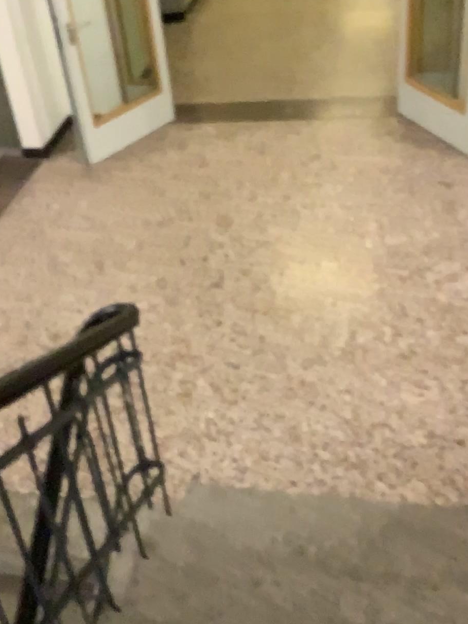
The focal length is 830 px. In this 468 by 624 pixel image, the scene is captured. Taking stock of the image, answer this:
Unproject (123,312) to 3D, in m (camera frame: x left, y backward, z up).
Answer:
(0.36, -2.69, 0.00)

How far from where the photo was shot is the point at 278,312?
4471 millimetres

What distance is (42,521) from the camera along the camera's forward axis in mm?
2153

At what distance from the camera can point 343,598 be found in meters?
2.49

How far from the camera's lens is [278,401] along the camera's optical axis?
12.9 ft

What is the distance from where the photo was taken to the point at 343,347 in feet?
13.8

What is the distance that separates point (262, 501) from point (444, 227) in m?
2.41

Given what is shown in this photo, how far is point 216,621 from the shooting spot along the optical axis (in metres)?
2.39

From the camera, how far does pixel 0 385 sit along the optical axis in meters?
1.90

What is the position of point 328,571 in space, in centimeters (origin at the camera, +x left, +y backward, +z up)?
(-30, -265, -82)

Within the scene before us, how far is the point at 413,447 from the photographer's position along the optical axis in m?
3.59

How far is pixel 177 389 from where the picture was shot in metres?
4.04

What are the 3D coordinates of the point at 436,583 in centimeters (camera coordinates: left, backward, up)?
(-62, -258, -83)
